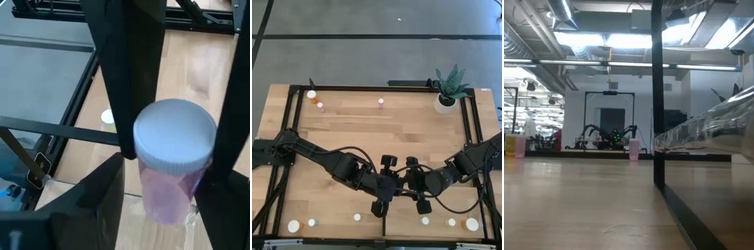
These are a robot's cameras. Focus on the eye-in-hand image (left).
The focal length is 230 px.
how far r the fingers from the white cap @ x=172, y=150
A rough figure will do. 4 cm
